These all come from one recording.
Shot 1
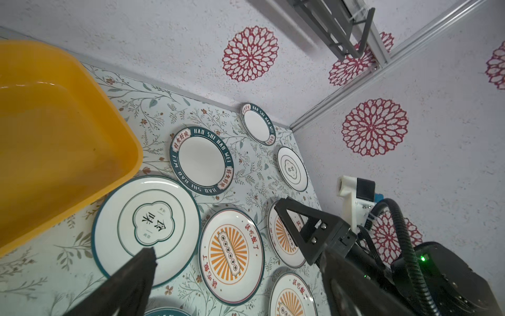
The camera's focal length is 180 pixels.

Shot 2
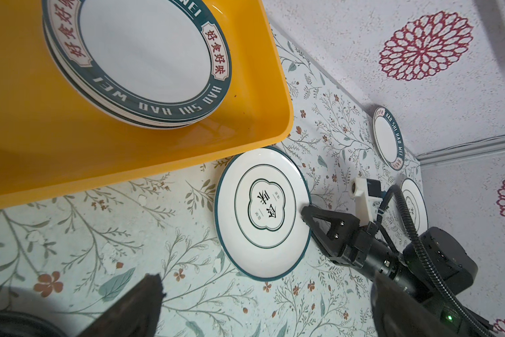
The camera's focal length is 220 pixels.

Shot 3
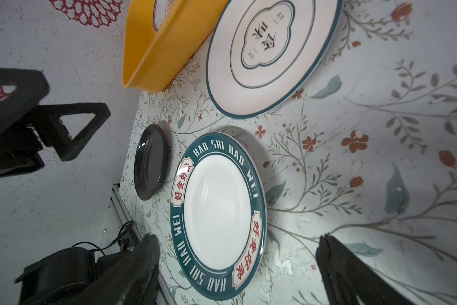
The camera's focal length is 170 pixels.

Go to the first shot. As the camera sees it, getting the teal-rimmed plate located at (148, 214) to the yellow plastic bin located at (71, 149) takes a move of 11.4cm to the left, 11.2cm up and 3.3cm back.
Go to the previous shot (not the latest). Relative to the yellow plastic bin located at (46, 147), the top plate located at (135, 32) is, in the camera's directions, 6.4cm to the right, 11.4cm up and 3.0cm forward.
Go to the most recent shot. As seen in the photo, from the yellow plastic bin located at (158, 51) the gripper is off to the right.
